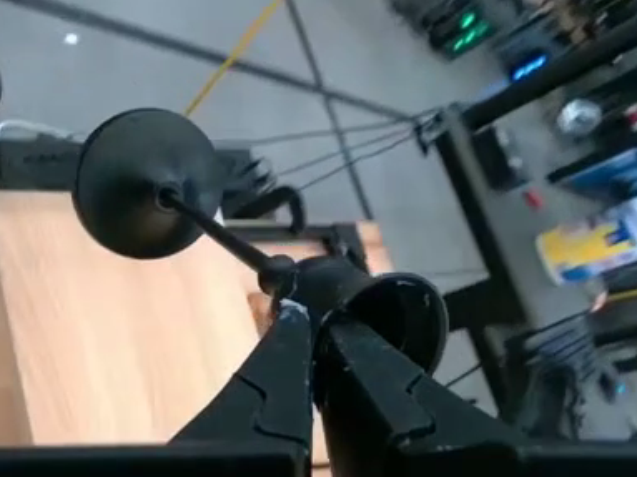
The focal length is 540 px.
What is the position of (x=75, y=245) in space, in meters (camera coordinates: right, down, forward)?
(-0.159, 0.004, 0.337)

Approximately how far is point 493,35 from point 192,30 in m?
3.472

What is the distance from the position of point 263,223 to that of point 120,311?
0.389m

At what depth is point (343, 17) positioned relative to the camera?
357.2 centimetres

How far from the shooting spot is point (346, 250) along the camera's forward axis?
847 mm

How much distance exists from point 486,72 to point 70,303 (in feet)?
17.961

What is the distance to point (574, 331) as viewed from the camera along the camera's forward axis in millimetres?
1131

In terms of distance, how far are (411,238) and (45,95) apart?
2.045 m

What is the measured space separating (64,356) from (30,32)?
5.311 ft

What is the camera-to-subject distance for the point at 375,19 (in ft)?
13.140

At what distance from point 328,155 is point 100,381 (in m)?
2.459

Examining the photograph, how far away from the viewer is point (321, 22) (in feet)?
10.765

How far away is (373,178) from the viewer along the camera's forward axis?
2968mm

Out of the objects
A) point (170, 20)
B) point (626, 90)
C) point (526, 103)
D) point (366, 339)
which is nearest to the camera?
point (366, 339)

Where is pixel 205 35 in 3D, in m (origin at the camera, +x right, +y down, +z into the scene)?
(-0.492, -0.879, 2.274)

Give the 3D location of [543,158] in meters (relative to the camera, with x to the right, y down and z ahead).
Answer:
(0.431, -0.156, 1.102)

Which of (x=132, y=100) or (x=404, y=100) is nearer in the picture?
(x=132, y=100)

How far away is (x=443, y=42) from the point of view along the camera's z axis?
491.5 centimetres

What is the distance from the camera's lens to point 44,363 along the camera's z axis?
293 mm

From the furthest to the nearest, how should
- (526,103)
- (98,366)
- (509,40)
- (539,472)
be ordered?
1. (509,40)
2. (526,103)
3. (98,366)
4. (539,472)

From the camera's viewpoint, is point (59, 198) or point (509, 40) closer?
point (59, 198)

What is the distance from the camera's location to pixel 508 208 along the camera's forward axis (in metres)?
1.144

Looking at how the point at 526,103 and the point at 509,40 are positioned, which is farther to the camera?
the point at 509,40
